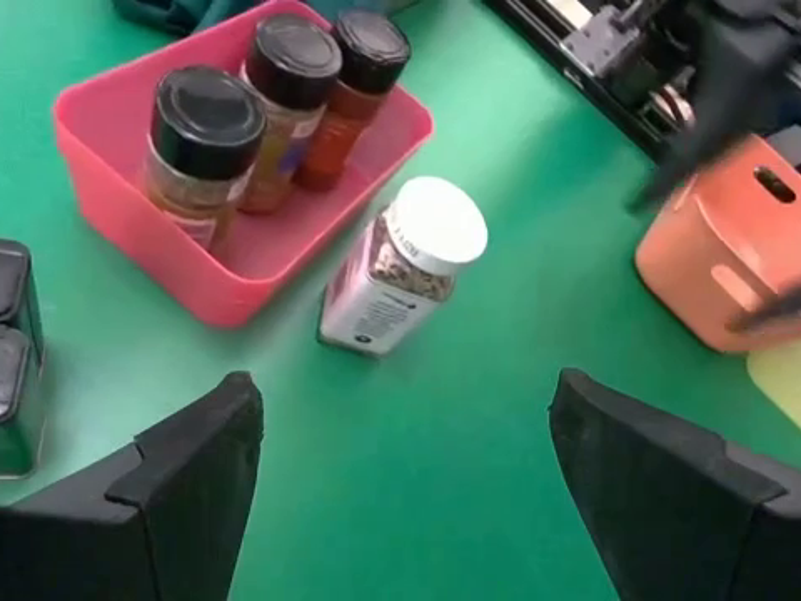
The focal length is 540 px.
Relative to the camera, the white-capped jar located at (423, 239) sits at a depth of 8.9 inches.
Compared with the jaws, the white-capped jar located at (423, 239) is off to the right.
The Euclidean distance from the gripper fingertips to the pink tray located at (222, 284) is 5.9 inches.
